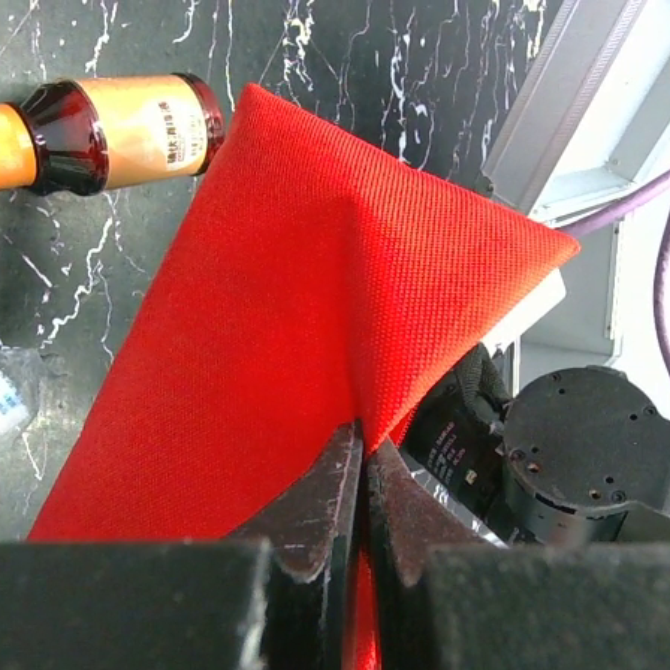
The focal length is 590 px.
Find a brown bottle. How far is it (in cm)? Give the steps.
Location: (87, 135)
Edges: (85, 80), (90, 194)
Apparent span = √((90 − 85)² + (194 − 80)²) = 114 px
Real span ≈ 4.2 cm
Distance from the camera = focal length × real span / apparent span = 590 × 4.2 / 114 = 21.7 cm
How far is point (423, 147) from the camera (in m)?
0.46
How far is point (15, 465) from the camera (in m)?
0.26
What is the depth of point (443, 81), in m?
0.46
